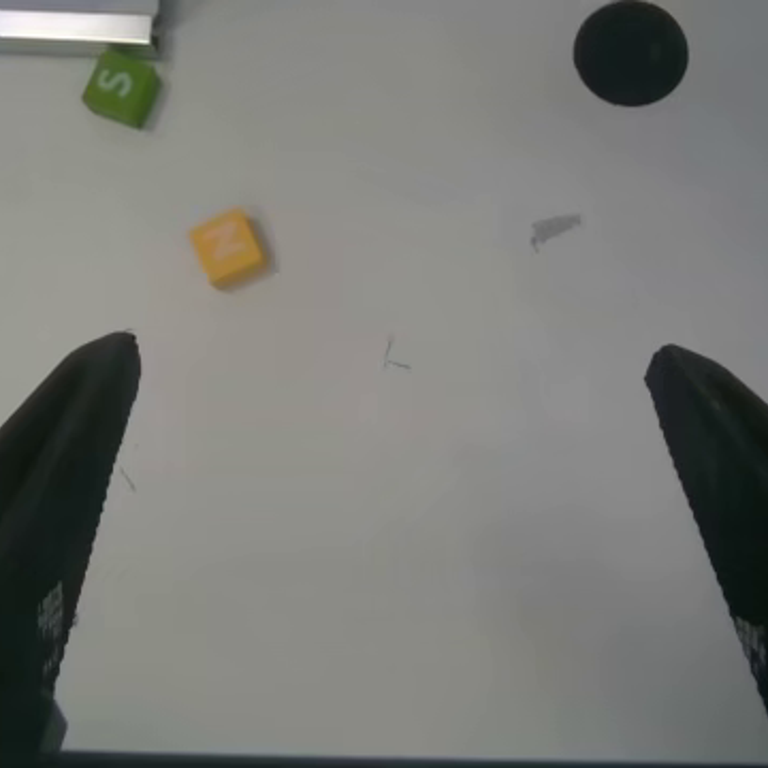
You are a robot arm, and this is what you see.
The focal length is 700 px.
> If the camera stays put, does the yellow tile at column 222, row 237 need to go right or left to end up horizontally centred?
right
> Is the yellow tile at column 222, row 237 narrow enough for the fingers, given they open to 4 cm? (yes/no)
yes
